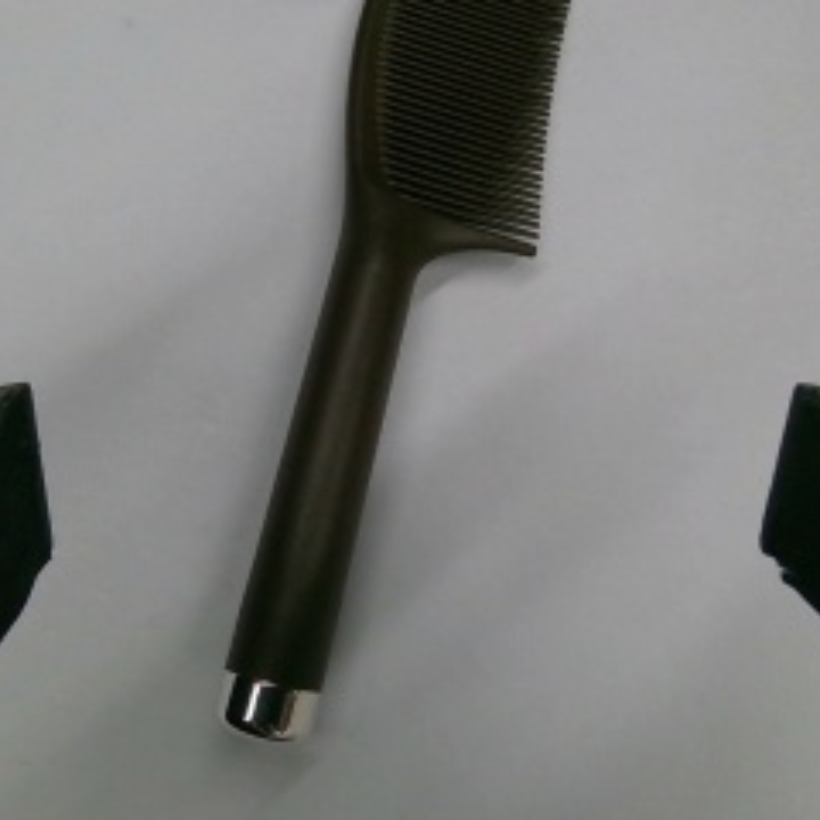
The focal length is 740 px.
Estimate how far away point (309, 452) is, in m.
0.149
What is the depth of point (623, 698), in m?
0.159
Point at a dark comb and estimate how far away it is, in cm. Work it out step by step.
Position in the image: (466, 52)
Edge pixels: (378, 99), (544, 121)
Apparent span = √((544 - 378)² + (121 - 99)²) = 167 px
Actual span ≈ 4.3 cm
Distance = focal length · actual span / apparent span = 740 · 4.3 / 167 = 19.1 cm
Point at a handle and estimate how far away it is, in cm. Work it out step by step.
Position in the image: (316, 503)
Edge pixels: (259, 736), (385, 232)
Apparent span = √((385 - 259)² + (736 - 232)²) = 520 px
Actual span ≈ 10.6 cm
Distance = focal length · actual span / apparent span = 740 · 10.6 / 520 = 15.1 cm
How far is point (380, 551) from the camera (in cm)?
16.2
